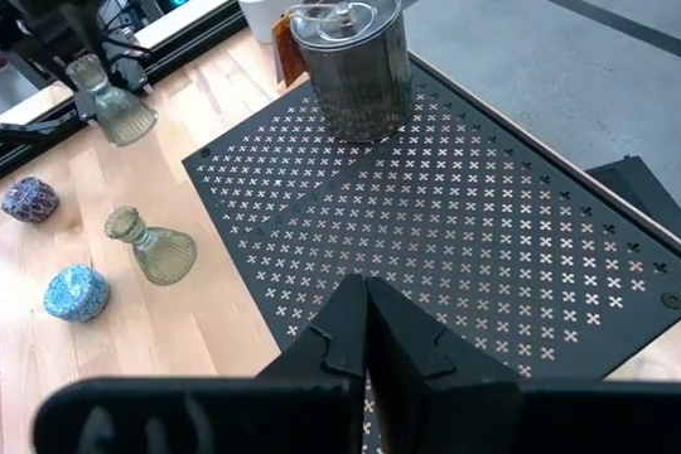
**The purple-speckled candle stick holder at x=32, y=199 less wide than 4 inches?**
yep

